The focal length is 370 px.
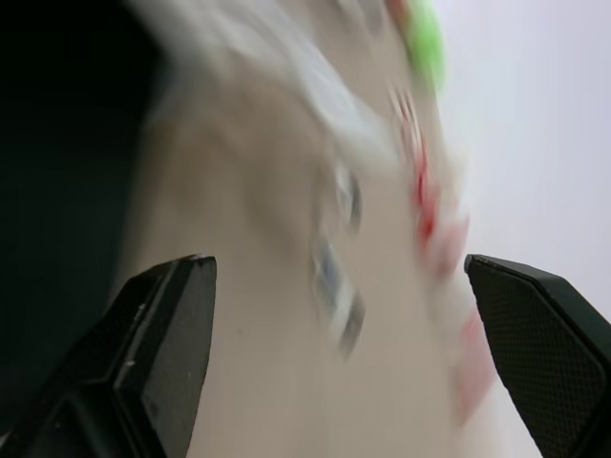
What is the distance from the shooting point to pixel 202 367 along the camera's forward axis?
3.35 inches

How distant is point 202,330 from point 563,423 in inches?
2.86

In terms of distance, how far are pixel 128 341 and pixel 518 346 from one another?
7.6 cm

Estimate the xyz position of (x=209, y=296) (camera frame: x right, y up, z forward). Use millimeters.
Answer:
(-24, -16, 94)

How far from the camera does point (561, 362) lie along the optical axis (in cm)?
6.5

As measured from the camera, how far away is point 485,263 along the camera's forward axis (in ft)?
0.306

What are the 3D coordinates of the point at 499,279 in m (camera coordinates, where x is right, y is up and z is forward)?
(0.044, -0.011, 0.085)

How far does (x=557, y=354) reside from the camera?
0.218 ft

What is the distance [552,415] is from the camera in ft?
0.223

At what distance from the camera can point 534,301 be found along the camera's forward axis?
2.85 inches

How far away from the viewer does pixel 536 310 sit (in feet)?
0.237

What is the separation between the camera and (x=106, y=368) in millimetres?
55

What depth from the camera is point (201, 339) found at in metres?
0.084

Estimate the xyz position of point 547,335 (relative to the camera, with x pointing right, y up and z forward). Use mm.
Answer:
(45, -19, 69)
